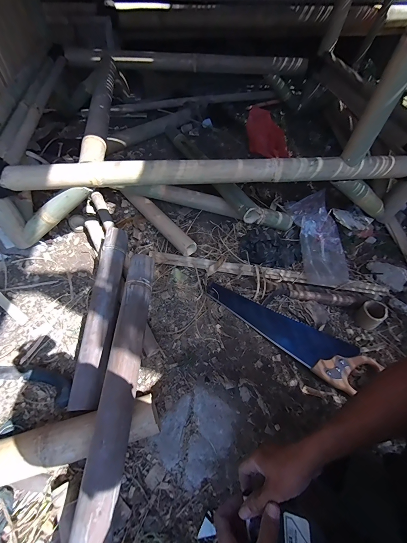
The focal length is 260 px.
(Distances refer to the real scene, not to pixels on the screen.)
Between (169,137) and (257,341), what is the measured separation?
105.8cm

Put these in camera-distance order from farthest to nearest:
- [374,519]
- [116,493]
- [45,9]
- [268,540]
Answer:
[45,9]
[374,519]
[116,493]
[268,540]

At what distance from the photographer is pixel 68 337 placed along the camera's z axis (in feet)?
2.344

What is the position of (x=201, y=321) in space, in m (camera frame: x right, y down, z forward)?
(-0.005, 0.146, 0.751)

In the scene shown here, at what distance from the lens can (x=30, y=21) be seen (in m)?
0.994

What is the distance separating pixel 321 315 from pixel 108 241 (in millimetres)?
653

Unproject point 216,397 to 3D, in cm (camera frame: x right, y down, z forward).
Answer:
(3.1, 29.9, 61.6)

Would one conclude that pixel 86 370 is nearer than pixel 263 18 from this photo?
Yes

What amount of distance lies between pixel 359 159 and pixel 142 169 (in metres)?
0.614

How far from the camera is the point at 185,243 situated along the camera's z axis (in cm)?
81.6

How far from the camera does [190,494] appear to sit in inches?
20.95

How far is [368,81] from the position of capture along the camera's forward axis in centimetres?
99.4

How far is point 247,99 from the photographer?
1373mm

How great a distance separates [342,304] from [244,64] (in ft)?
3.780

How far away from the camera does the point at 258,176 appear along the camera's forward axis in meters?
0.726

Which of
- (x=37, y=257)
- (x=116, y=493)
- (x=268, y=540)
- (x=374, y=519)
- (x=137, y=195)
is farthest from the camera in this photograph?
(x=137, y=195)

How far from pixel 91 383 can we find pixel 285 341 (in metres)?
0.499

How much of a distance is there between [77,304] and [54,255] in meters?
0.215

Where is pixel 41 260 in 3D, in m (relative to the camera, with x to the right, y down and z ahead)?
(-0.533, -0.037, 0.853)

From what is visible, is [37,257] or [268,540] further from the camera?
[37,257]

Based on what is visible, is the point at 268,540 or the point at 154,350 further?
the point at 154,350

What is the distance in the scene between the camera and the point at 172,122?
1.300m

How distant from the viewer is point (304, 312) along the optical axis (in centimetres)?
75.3
